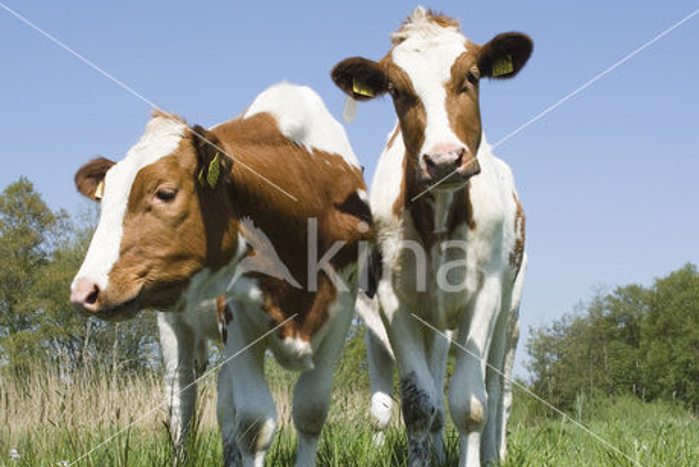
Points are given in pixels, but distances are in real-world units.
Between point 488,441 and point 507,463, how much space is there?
1.21m

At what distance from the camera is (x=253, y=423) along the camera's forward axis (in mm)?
4268

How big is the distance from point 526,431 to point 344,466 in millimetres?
3423

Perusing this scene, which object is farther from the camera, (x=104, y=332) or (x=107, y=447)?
(x=104, y=332)

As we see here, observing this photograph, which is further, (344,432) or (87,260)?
(344,432)

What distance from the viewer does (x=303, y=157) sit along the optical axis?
4834 millimetres

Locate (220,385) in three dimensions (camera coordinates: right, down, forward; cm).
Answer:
(-82, 97, 500)

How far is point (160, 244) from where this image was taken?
3752 mm

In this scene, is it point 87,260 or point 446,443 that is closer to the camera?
point 87,260

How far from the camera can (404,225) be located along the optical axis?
4888 millimetres

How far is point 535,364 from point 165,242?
1440 inches

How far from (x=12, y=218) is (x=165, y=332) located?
35.6 metres

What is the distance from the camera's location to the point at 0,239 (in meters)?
38.9

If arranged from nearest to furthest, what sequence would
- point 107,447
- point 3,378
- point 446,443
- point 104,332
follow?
point 107,447 → point 446,443 → point 3,378 → point 104,332

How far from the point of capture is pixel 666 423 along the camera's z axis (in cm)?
714

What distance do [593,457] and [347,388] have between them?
662 cm

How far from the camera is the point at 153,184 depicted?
3792mm

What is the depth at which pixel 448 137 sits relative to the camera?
4291 mm

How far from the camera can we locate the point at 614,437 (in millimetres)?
6125

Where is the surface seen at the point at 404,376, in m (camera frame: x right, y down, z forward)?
(0.34, 0.89, 4.88)

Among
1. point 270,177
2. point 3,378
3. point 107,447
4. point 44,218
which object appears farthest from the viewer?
point 44,218

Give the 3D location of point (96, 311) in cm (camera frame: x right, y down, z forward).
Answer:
(-110, 34, 344)

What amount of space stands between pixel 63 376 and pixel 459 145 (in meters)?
5.00
